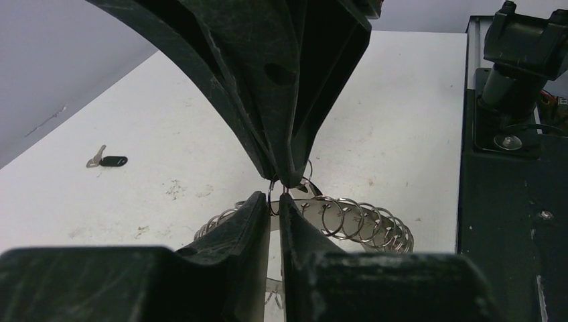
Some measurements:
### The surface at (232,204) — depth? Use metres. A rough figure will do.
0.37 metres.

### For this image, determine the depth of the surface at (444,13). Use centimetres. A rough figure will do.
61 centimetres.

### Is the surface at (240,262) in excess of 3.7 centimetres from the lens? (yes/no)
Yes.

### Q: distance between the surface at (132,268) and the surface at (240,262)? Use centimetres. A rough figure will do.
3 centimetres.

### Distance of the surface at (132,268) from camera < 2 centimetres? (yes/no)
No.

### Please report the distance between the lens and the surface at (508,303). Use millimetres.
253 millimetres.

